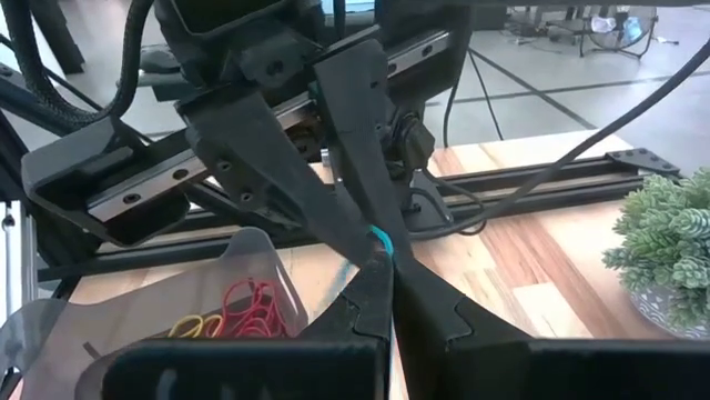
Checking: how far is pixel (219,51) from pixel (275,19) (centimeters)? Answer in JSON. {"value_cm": 2.5}
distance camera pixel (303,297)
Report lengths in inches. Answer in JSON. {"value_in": 14.3}
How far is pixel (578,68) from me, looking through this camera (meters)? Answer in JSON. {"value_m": 3.402}
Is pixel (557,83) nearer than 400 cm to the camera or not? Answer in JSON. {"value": true}
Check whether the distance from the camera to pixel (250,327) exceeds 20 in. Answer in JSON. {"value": false}
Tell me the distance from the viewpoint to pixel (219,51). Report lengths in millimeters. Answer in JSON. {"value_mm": 130}
